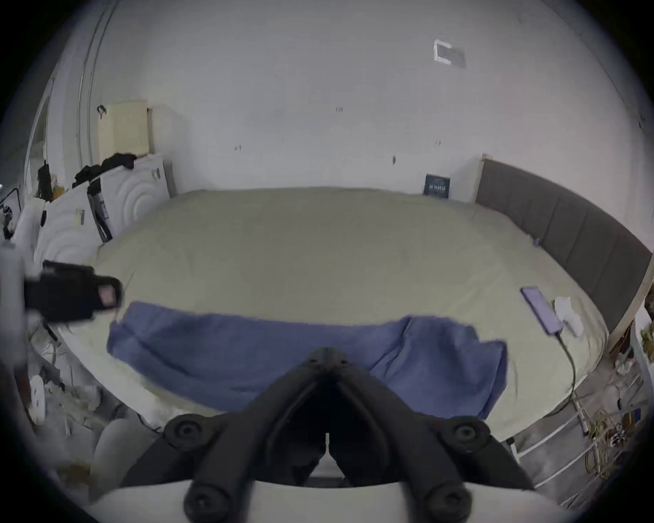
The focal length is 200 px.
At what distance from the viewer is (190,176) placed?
1.188m

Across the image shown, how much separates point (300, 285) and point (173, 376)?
28.5cm

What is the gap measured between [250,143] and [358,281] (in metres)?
1.151

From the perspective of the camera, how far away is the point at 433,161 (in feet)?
3.390

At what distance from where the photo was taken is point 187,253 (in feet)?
1.608

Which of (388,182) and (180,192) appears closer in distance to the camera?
(388,182)

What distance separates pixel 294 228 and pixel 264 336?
15.54 inches

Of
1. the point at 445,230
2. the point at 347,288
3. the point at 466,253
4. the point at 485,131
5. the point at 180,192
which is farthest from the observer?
the point at 180,192

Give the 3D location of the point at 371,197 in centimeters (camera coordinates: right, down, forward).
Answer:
(21.6, -31.5, 94.3)

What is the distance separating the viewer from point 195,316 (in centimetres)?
30.4

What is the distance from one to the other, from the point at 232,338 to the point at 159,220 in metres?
0.856

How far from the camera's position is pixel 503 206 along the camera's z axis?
0.758 meters

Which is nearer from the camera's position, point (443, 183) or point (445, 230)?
point (445, 230)

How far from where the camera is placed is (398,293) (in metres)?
0.385

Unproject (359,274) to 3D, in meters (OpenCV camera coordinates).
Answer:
(0.071, 0.028, 0.436)

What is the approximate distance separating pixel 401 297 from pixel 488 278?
278 millimetres

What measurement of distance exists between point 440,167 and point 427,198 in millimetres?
276

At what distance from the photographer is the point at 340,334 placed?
28.7 centimetres

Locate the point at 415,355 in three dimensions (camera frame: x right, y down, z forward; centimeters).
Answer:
(11.2, 11.9, 22.2)

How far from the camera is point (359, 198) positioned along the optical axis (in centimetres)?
91.7

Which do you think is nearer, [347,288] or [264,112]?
[347,288]

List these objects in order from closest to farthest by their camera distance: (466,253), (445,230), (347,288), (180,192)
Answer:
(347,288) → (466,253) → (445,230) → (180,192)

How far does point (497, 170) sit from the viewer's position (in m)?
0.786
